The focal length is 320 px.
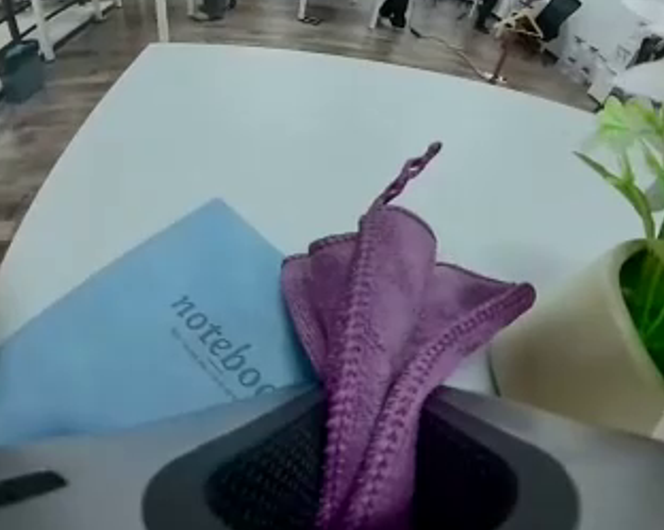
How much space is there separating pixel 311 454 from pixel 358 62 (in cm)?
38.7

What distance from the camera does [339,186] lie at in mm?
214

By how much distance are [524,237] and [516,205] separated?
1.38 inches

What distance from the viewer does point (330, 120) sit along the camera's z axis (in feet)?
0.846

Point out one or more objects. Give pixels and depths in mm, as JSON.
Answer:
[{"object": "pale pot", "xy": [586, 337], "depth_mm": 102}]

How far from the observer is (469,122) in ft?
0.982

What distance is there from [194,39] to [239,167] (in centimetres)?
267.8

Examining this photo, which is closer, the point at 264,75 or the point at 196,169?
the point at 196,169

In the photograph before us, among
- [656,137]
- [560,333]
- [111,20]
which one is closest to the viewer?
[656,137]

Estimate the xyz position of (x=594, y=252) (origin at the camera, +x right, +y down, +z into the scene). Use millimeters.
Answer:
(219, -6, 219)

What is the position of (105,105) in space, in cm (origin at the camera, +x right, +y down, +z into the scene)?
(-19.9, -13.1, 23.0)

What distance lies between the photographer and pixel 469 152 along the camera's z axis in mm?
266

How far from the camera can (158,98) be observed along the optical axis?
0.242 metres

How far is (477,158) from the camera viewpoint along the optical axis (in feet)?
0.859

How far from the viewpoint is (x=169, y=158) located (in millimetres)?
204

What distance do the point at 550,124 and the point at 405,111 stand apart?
0.748ft

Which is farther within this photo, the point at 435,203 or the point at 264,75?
the point at 264,75

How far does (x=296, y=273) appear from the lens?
14.1 centimetres
